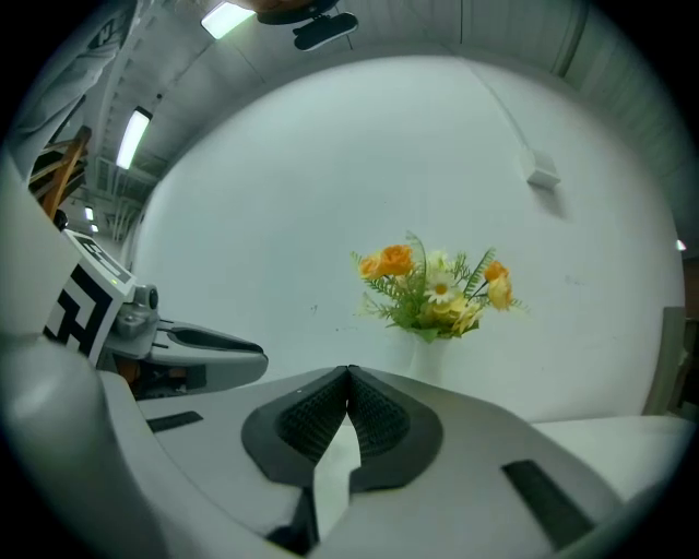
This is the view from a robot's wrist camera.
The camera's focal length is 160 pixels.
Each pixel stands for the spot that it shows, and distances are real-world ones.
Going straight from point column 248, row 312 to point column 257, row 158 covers 53.9 centimetres.
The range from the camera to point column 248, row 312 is 39.7 centimetres.
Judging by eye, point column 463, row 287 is 19.4 centimetres from the camera.
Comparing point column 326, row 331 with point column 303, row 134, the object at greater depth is point column 303, row 134.
